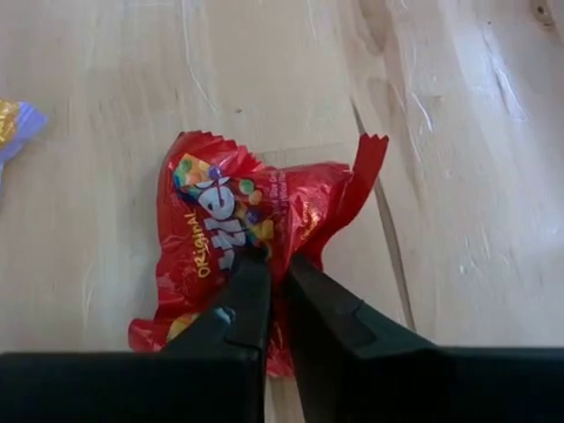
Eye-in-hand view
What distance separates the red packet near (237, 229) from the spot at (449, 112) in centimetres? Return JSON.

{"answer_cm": 8.8}

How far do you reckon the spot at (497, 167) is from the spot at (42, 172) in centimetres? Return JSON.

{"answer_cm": 14.8}

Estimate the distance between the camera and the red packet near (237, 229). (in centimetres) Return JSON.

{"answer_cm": 10.2}

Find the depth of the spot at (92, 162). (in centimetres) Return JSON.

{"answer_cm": 11.4}

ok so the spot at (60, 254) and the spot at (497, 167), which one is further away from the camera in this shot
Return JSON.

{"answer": "spot at (497, 167)"}

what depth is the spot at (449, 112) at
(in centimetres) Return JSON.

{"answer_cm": 13.8}

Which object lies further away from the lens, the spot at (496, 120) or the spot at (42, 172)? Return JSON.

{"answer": "spot at (496, 120)"}

